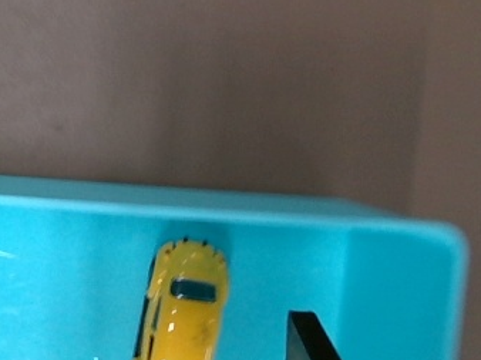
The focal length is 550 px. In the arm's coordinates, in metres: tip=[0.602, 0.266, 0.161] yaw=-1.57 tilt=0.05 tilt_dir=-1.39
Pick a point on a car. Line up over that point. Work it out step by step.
Car: at (180, 350)
Going straight down, the gripper lands at: (128, 197)
Error right in the image ≈ 0.025 m
Error up in the image ≈ -0.070 m
Image right, in the arm's axes = (cos(yaw), sin(yaw)) = (cos(-1.57), sin(-1.57)) = (0.001, -1.000)
Image up, in the arm's axes = (-sin(yaw), cos(yaw)) = (1.000, 0.001)
Move = error right × image right + error up × image up = 0.025 × (0.001, -1.000) + (-0.070) × (1.000, 0.001) = (-0.070, -0.025) m
Target = tip + move = (0.602, 0.266) + (-0.070, -0.025) = (0.532, 0.241) m
Distance to move = √((-0.070)² + (-0.025)²) = 0.074 m
Lined up before moving (within 0.02 m)? 0.074 ≥ 0.02, so no
